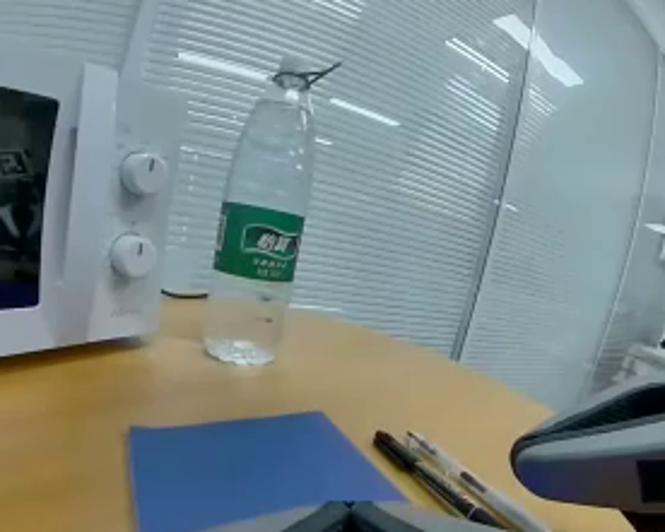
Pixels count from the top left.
the sheet @ 244,468 distance from viewpoint ... 7.7 inches
closer to camera (the point at 389,485 vs the point at 418,179) ... The point at 389,485
the point at 42,157 depth value ... 9.3 inches
3D distance between the point at 418,179 and the sheet @ 244,468 ... 37.3 inches
